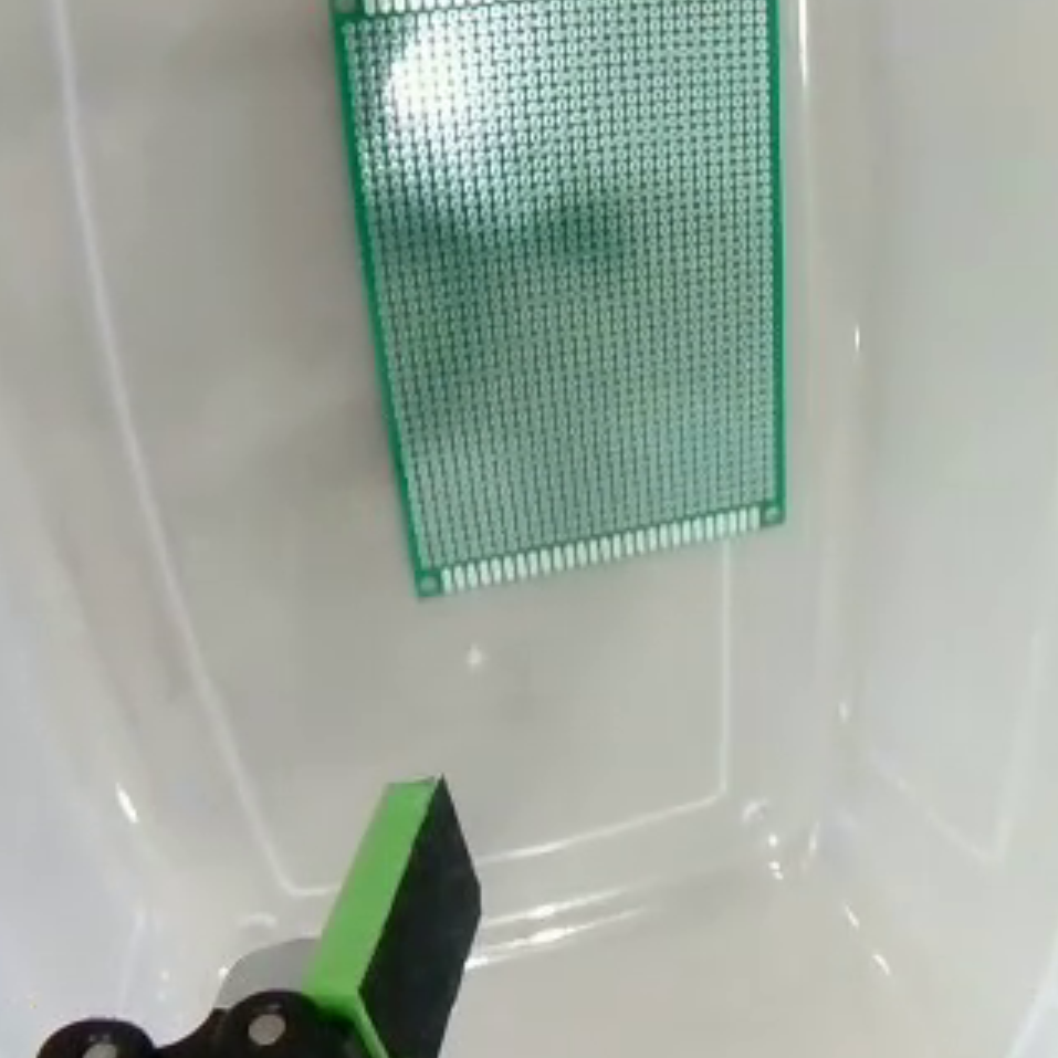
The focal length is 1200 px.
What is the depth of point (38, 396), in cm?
20.3
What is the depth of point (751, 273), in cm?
23.9
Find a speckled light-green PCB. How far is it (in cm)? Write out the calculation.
Pixel: (562, 263)
Endpoints: (366, 292), (784, 245)
Apparent size = sqrt((784 - 366)**2 + (292 - 245)**2) = 421 px
True size ~ 8.3 cm
Depth = focal length * true size / apparent size = 1200 * 8.3 / 421 = 23.7 cm
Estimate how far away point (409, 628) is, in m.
0.25
